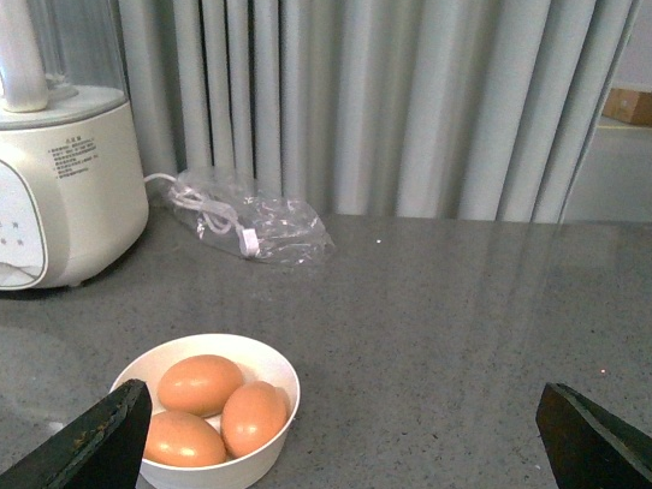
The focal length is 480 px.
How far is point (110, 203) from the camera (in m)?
0.47
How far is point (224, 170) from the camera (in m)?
0.66
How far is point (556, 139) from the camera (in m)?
0.63
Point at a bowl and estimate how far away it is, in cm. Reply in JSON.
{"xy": [274, 365], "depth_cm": 33.3}
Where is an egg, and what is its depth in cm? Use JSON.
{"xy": [201, 383], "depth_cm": 31.5}
